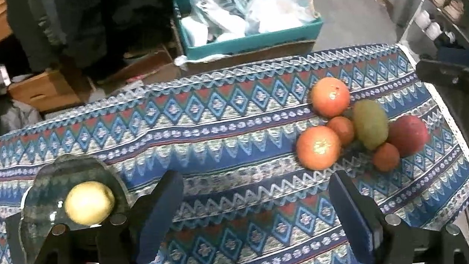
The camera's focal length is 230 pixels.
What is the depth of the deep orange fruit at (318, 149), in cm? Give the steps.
Actual size ~ 6.2 cm
Opposite edges: (318, 126), (318, 170)
Size in the image = 170 - 126 = 44 px
Distance = focal length * actual size / size in the image = 230 * 6.2 / 44 = 32.4 cm
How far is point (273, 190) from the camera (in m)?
0.308
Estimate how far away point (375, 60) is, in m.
0.451
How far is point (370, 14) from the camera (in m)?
1.284
